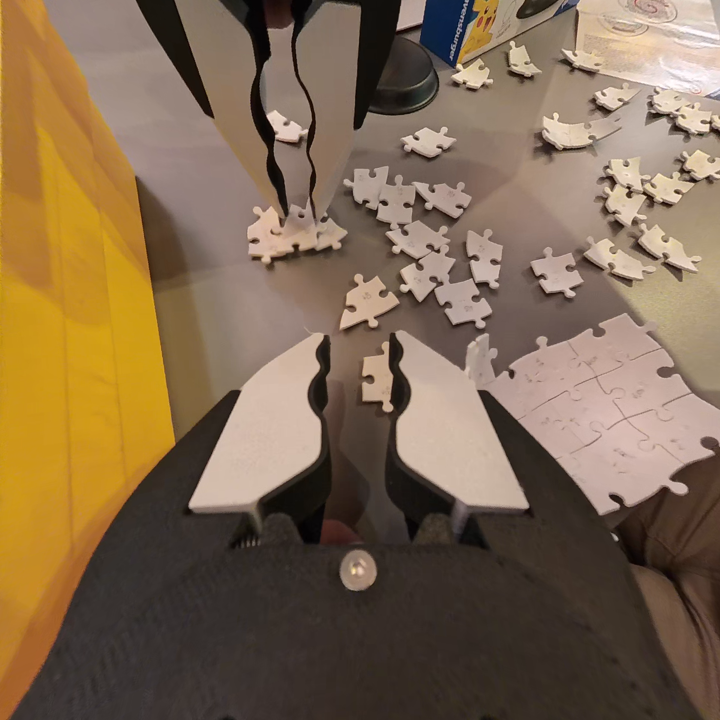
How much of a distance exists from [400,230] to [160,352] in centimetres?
16.4

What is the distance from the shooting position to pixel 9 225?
7.6cm

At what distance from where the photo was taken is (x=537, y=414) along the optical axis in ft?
0.549

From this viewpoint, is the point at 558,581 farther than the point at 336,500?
No

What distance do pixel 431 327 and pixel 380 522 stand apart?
11.1cm

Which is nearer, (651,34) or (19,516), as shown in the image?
(19,516)

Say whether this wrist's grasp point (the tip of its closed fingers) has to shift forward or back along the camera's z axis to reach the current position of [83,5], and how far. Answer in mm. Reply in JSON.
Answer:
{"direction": "forward", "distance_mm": 126}

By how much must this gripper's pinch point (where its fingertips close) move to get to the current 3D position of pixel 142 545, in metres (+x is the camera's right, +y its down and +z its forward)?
(-0.040, 0.044, -0.087)

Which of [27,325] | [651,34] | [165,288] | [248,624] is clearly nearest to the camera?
[248,624]

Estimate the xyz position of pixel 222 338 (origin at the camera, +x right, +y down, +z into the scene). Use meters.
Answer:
(-0.079, -0.012, 0.174)

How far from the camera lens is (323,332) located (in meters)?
0.179

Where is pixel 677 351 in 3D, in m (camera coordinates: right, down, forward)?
(0.197, -0.005, 0.188)

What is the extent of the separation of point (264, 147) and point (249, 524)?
6.58 inches

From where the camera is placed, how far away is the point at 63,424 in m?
0.077

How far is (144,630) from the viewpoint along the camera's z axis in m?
0.043

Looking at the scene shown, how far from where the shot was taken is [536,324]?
0.189 m

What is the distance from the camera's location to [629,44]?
0.294 meters

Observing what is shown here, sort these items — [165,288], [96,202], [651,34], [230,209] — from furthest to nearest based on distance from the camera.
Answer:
[651,34] → [230,209] → [165,288] → [96,202]

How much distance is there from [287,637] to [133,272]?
0.178m

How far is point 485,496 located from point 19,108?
175 mm

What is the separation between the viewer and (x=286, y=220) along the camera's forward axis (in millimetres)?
200

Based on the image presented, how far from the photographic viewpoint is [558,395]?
0.559 ft

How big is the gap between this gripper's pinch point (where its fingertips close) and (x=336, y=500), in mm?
81

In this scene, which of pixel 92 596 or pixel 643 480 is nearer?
pixel 92 596

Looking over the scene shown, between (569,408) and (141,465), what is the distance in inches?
8.08

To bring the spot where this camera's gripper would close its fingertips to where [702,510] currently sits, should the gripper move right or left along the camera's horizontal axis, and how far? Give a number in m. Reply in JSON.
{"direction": "right", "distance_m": 0.252}

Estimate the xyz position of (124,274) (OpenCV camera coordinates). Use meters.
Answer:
(-0.112, -0.041, 0.144)
